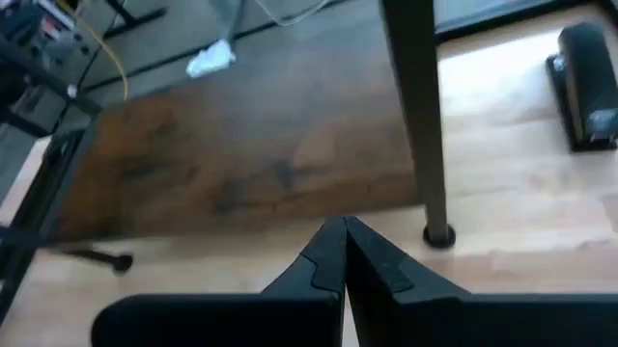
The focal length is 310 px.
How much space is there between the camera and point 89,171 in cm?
37.1

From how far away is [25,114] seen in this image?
2509 millimetres

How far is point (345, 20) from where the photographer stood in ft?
5.82

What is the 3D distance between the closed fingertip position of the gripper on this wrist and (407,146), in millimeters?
141

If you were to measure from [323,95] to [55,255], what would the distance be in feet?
1.71

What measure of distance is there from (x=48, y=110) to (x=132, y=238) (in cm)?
306.5

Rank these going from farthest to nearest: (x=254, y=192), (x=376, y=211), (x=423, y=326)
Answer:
(x=254, y=192) → (x=376, y=211) → (x=423, y=326)

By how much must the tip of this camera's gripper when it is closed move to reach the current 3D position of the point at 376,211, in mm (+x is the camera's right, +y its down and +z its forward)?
(32, 7, 111)

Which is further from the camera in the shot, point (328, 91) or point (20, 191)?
point (20, 191)

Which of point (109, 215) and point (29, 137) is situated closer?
point (109, 215)

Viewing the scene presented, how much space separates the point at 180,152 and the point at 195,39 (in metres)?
2.31

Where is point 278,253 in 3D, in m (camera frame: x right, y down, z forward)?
(-0.042, 0.089, 0.359)

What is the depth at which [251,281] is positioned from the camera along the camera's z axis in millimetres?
354

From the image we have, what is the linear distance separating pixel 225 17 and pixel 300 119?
7.272 ft

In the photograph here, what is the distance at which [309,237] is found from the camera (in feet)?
1.16

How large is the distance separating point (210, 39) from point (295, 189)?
230.4 centimetres

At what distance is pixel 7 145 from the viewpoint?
2423 millimetres

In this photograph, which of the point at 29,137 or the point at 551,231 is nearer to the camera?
the point at 551,231

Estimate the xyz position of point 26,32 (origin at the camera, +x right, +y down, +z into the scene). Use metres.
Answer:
(-2.539, -1.258, 2.733)

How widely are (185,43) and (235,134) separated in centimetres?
236.7

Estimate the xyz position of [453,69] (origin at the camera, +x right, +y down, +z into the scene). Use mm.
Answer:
(171, -131, 386)

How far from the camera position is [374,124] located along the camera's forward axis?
0.827 ft

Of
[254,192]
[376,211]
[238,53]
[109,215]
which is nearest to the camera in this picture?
[376,211]

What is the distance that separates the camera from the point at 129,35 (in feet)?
9.12

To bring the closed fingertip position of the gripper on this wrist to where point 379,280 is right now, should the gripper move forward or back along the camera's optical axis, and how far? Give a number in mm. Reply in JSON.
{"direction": "back", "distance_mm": 45}

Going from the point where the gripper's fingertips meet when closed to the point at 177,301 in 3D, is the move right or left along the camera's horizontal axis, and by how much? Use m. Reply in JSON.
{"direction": "left", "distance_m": 0.026}

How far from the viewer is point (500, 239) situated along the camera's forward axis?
0.928 ft
